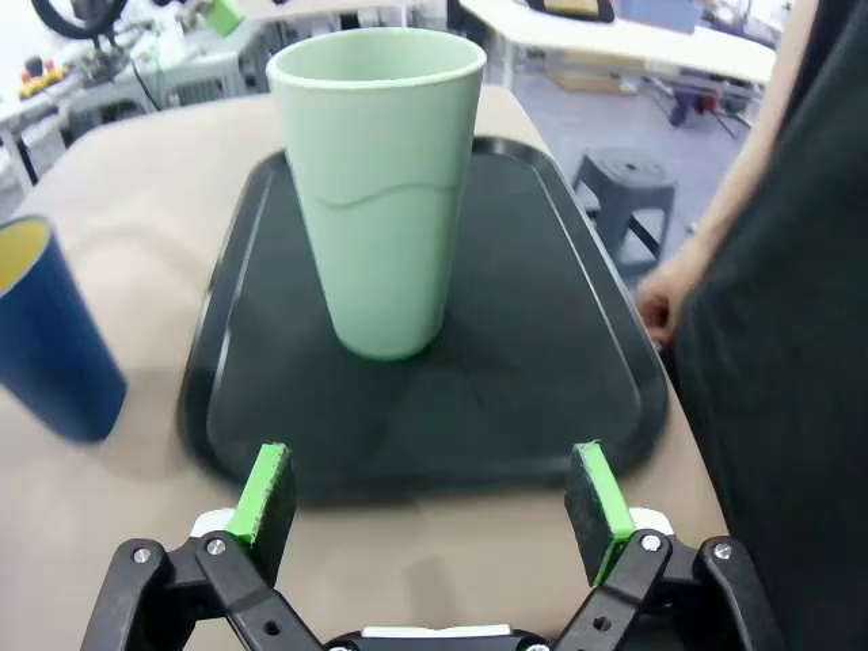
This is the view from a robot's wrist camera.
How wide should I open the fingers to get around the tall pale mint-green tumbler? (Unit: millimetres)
74 mm.
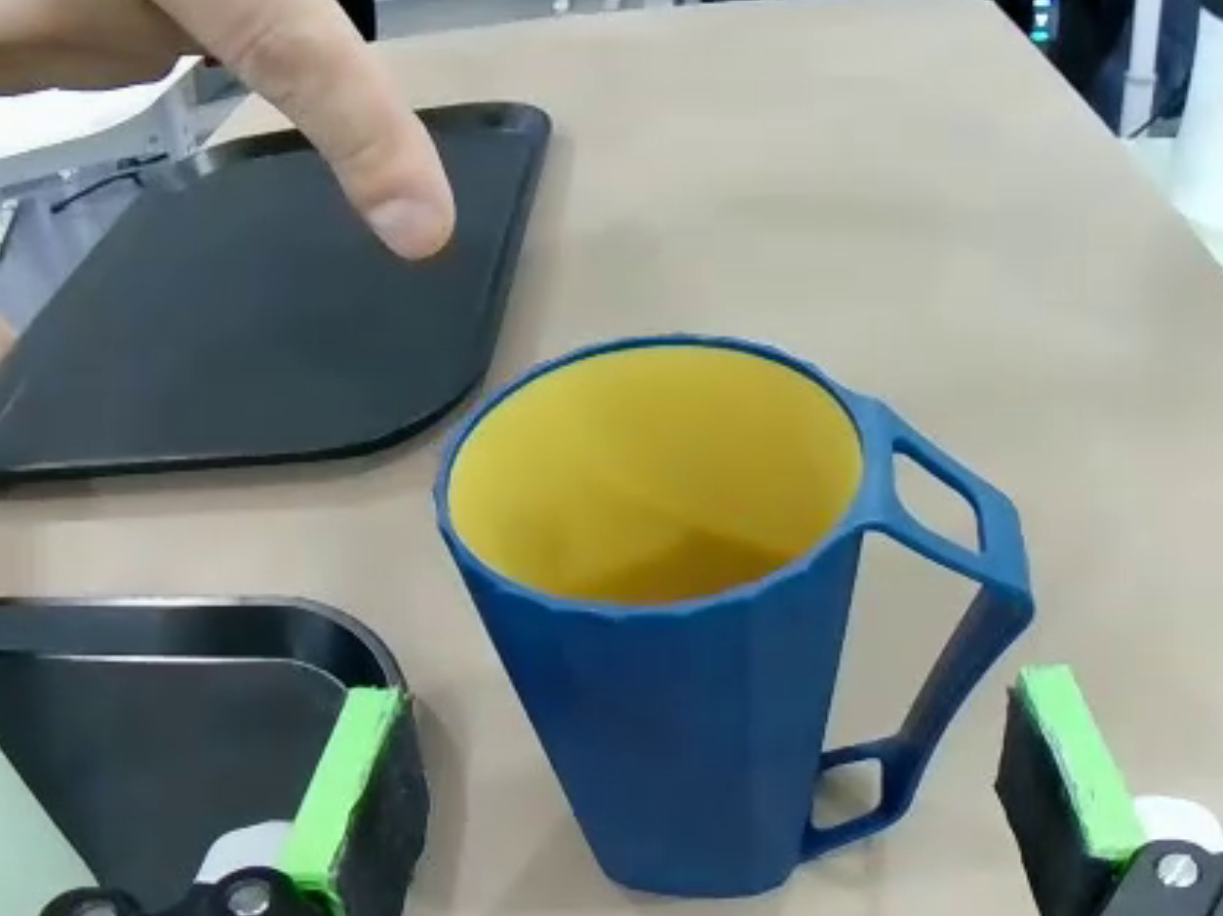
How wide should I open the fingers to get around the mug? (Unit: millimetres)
94 mm.
